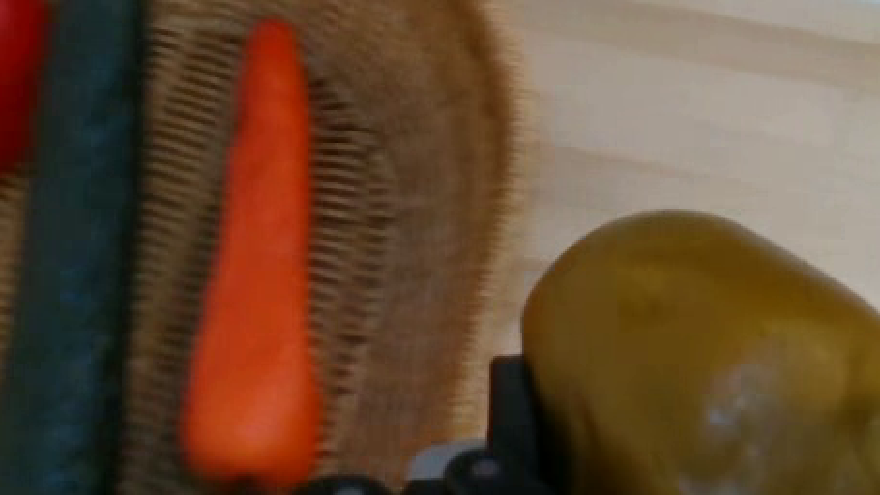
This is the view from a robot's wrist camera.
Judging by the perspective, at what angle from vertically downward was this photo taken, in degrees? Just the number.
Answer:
26
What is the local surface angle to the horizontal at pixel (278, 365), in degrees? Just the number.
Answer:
17
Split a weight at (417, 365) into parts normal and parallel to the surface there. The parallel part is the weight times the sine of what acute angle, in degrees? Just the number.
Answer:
49
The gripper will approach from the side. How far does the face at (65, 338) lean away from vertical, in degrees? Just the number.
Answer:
74
